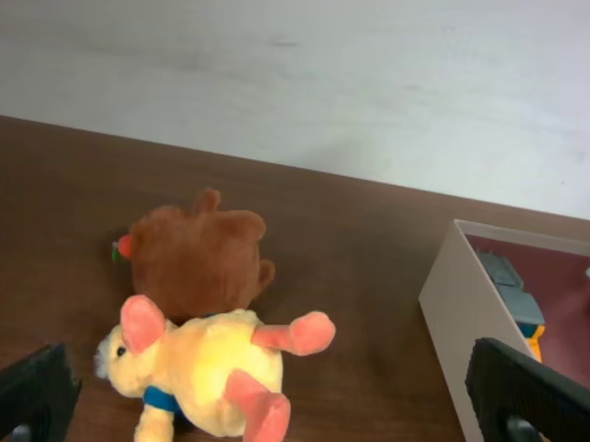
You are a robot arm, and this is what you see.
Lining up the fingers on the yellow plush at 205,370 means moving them 3.7 centimetres left and 9.7 centimetres down.
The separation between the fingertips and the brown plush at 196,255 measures 20.3 centimetres.
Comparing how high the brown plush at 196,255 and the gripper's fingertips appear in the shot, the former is higher.
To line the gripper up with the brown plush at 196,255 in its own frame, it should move 5.5 centimetres left and 8.1 centimetres down.
